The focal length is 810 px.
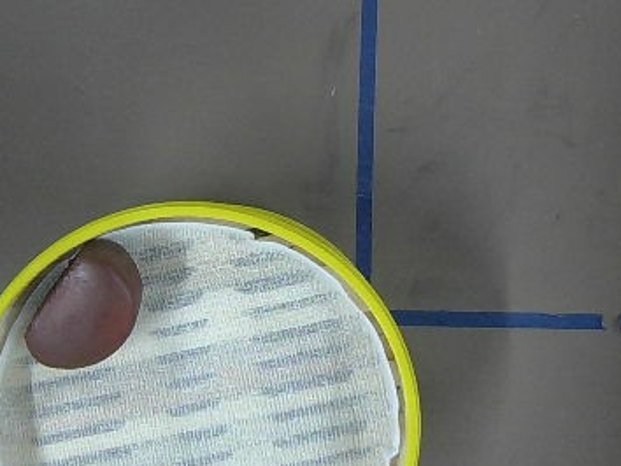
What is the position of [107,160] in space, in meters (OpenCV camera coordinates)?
(-0.128, -0.046, 0.524)

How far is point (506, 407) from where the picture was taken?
51.7cm

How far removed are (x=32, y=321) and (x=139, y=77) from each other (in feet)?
0.597

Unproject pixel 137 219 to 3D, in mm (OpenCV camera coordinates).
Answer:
(-85, -7, 411)

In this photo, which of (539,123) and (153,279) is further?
(539,123)

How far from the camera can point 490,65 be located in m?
0.515

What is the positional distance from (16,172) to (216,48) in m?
0.148

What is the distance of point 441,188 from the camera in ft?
1.695

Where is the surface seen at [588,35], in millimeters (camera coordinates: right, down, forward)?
(181, -129, 512)

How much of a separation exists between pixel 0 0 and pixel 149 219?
0.684 feet

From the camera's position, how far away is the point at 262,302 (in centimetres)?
43.4

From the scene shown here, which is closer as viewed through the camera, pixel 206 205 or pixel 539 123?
pixel 206 205

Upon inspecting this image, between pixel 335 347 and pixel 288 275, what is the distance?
0.045 metres

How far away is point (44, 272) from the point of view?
0.417 meters

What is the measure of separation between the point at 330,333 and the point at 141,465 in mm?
121

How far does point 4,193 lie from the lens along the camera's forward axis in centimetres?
52.7

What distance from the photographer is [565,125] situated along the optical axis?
0.513 meters

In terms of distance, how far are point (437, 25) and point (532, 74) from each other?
0.069 m

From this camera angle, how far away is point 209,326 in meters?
0.436

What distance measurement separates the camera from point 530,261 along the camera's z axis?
51.5 centimetres
